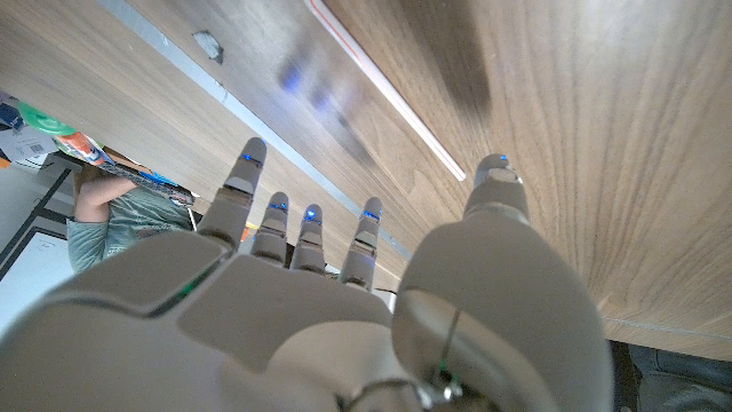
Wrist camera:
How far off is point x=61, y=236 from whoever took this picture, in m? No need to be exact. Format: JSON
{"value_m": 1.3}
